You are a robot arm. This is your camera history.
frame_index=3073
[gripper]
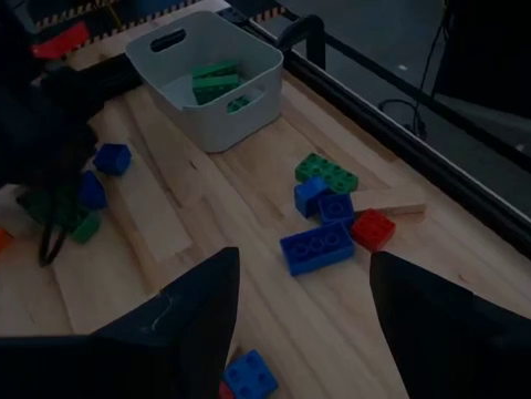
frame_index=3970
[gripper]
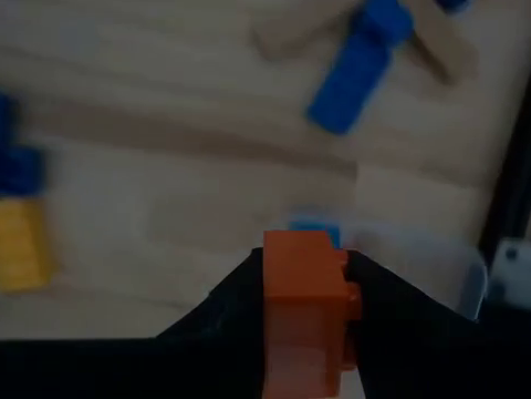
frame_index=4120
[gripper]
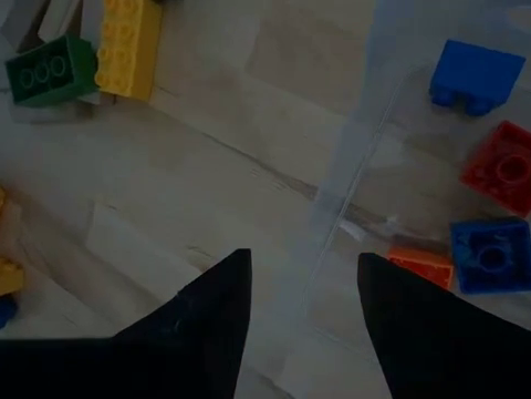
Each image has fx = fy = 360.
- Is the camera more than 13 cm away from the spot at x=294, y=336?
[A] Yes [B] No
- A
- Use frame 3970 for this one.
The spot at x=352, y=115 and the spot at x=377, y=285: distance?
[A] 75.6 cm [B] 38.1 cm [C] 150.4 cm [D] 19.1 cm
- D
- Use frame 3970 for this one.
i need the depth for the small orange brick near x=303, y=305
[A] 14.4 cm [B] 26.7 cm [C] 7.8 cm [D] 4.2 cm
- C
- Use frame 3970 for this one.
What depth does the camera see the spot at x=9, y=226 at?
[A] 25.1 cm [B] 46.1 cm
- A
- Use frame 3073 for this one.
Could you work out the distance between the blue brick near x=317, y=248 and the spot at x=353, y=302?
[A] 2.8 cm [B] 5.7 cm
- B
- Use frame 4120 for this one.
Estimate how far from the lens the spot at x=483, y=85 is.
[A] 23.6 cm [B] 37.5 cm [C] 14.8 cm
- C
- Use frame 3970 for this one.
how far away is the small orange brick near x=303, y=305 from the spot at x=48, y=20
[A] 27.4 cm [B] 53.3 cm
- A
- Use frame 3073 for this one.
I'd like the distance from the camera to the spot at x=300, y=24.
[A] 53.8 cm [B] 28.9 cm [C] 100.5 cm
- A
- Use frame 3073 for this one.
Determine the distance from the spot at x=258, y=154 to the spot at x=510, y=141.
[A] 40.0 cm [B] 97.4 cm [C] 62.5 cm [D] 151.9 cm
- D
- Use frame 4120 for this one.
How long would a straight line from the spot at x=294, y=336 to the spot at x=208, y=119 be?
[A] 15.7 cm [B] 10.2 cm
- A
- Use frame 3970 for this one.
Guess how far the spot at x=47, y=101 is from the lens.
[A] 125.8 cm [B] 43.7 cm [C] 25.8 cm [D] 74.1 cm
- C
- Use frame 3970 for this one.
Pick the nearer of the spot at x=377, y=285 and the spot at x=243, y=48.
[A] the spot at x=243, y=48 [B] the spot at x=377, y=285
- B
